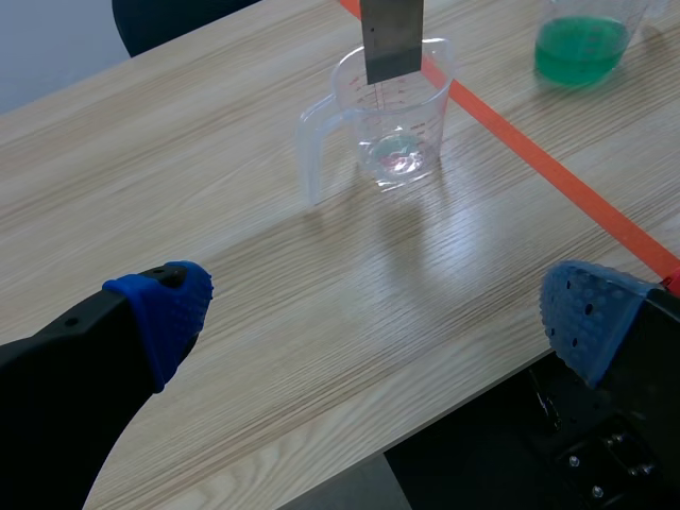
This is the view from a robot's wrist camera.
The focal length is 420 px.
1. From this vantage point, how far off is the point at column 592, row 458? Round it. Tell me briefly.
It's about 16 inches away.
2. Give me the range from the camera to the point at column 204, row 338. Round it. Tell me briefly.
Depth: 12 inches.
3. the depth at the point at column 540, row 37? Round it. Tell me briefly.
Somewhere near 15 inches.
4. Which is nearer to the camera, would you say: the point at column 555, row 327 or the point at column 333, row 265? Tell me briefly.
The point at column 555, row 327 sits closer.
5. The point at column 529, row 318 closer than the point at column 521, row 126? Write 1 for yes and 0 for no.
1
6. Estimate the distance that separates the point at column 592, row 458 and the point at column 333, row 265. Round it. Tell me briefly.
Best guess: 13 inches.
